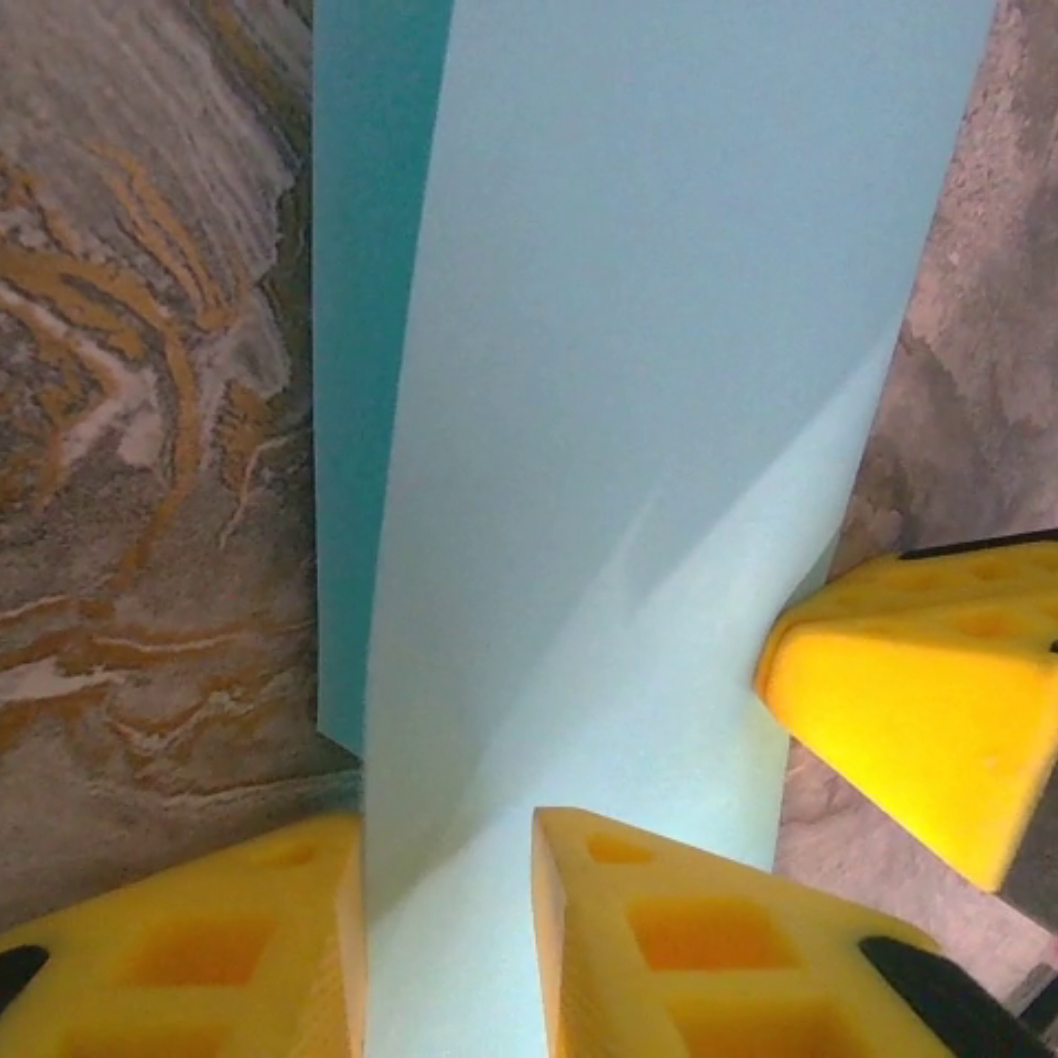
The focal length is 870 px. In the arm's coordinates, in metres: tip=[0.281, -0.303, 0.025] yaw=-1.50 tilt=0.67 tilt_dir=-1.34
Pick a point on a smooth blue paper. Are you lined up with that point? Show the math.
Smooth blue paper: at (679, 199)
Spot straight below the gripper: (396, 812)
Gap right in the picture ≈ 0.039 m
Gap up in the picture ≈ 0.066 m
Picture right, in the arm's axes = (cos(yaw), sin(yaw)) = (cos(-1.50), sin(-1.50)) = (0.071, -0.997)
Picture up, in the arm's axes = (-sin(yaw), cos(yaw)) = (0.997, 0.071)
Move = gap right × picture right + gap up × picture up = 0.039 × (0.071, -0.997) + 0.066 × (0.997, 0.071) = (0.069, -0.034) m
Target = tip + move = (0.281, -0.303) + (0.069, -0.034) = (0.350, -0.337) m
Distance to move = √(0.069² + (-0.034)²) = 0.077 m
Lined up (within 0.02 m)? 0.077 ≥ 0.02, so no
